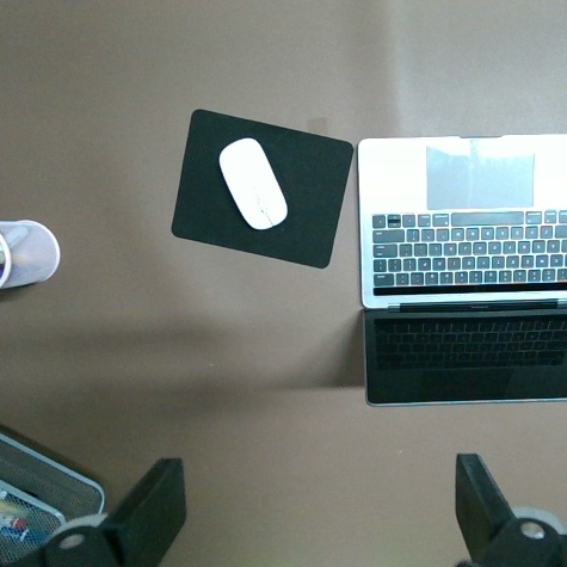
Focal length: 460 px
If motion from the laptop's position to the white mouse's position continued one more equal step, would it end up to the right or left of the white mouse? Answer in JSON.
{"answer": "left"}
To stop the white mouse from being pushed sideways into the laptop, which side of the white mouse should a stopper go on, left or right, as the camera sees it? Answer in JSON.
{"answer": "right"}
